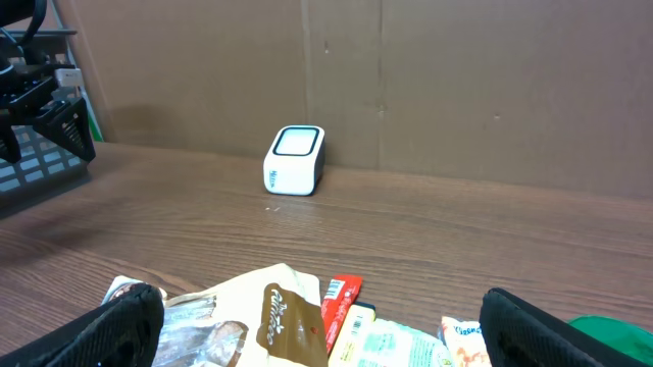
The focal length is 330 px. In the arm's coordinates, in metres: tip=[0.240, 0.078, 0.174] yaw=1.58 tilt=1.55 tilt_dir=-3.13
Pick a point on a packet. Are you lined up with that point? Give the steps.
Packet: pixel (461, 335)
Where the gripper would land if lowered straight down: below the picture
Error right in the picture ≈ 0.103 m
Error up in the picture ≈ 0.117 m
Picture right, in the arm's axes = (cos(yaw), sin(yaw)) = (cos(1.58), sin(1.58)) = (-0.009, 1.000)
Picture up, in the arm's axes = (-sin(yaw), cos(yaw)) = (-1.000, -0.009)
Move = error right × picture right + error up × picture up = 0.103 × (-0.009, 1.000) + 0.117 × (-1.000, -0.009) = (-0.118, 0.102) m
New position = tip + move = (0.240, 0.078) + (-0.118, 0.102) = (0.122, 0.180) m
Distance to move = √((-0.118)² + 0.102²) = 0.156 m
Lined up (within 0.02 m)? 0.156 ≥ 0.02, so no
